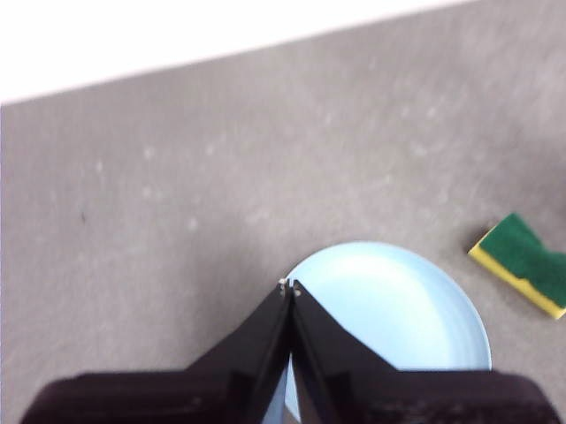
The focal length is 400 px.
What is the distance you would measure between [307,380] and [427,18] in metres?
0.865

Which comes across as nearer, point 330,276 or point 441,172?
point 330,276

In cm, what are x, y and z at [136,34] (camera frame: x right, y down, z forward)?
(-23.6, -27.4, 62.1)

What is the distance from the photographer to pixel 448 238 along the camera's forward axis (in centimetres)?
47.0

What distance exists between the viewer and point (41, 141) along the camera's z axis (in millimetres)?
568

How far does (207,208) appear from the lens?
0.495 meters

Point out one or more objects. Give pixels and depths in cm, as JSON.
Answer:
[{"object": "sponge", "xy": [522, 263], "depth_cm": 42.1}, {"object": "plate", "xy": [398, 309], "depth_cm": 40.6}]

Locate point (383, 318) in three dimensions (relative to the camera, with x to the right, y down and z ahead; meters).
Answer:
(0.093, 0.106, 0.400)

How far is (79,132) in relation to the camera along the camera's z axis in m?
0.582

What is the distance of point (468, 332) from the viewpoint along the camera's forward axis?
38.6 cm

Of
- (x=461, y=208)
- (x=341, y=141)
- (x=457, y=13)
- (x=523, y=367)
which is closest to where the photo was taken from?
(x=523, y=367)

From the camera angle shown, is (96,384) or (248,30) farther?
(248,30)

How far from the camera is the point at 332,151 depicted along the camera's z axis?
0.563 metres

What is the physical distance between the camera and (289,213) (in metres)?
0.493

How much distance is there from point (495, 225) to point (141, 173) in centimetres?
45.0

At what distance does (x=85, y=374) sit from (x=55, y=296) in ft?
1.388

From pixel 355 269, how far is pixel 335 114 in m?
0.281

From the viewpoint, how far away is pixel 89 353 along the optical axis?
1.247 feet
